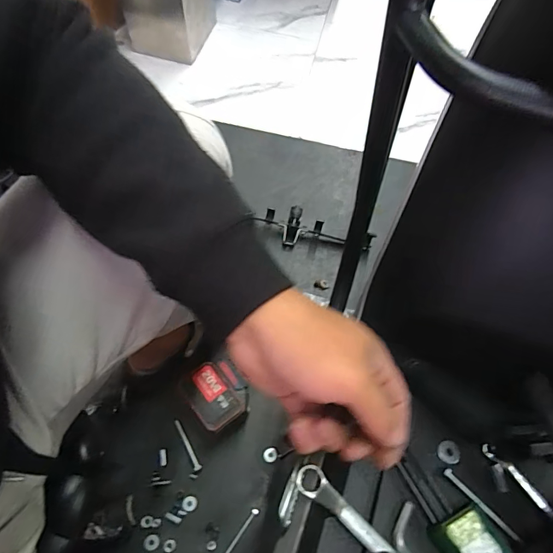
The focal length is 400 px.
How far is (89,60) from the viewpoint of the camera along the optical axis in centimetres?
26.0

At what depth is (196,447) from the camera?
2.355 ft

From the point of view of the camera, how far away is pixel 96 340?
0.43m

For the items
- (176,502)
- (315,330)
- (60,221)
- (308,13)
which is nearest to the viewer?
(315,330)

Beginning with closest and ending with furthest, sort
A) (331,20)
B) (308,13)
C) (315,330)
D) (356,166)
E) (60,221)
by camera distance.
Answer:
(315,330) → (60,221) → (356,166) → (308,13) → (331,20)

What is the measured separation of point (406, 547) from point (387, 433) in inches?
7.04

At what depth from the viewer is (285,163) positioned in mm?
1031

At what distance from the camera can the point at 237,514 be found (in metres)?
0.68

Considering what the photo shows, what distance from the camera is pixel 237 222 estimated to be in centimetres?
26.9

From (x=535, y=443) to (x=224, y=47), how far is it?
4.208ft

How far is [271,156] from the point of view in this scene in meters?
1.03

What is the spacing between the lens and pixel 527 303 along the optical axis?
0.37 metres

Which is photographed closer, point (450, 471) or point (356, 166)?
point (450, 471)

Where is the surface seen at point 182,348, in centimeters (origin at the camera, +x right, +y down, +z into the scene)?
(-17.1, 13.2, 73.7)

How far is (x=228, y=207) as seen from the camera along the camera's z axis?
0.27 metres

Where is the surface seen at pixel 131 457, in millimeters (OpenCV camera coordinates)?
(-245, 308, 691)

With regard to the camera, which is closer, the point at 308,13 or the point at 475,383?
the point at 475,383

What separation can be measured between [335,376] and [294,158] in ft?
2.88

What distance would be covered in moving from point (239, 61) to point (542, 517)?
1292 millimetres

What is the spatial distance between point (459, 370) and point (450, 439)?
0.242 ft

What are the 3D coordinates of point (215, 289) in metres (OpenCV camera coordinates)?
(-0.040, 0.008, 0.266)

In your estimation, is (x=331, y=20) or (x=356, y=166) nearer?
(x=356, y=166)

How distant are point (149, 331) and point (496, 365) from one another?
0.38m
